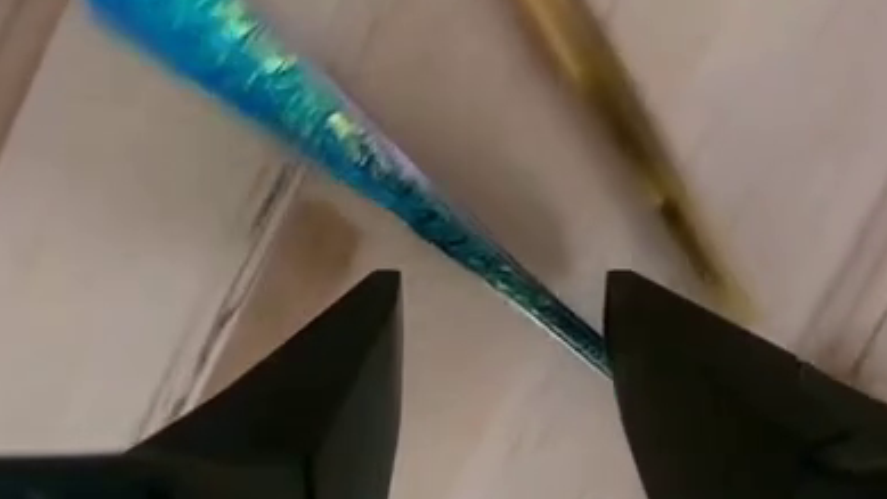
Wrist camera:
**To line the hand up with the teal-handled spoon at (251, 80), how far left or right, and how far up or down (inches)? Reply in plain English.**
Getting the TCP in line with the teal-handled spoon at (251, 80) takes 1.5 inches left and 1.2 inches up.

**How far in front of the tool tip does the teal-handled spoon at (251, 80) sit along the approach axis, ignoring sideways offset (inches)? Reply in plain English.**
Looking down the gripper's axis, the fingertips are behind the teal-handled spoon at (251, 80) by 0.4 inches.

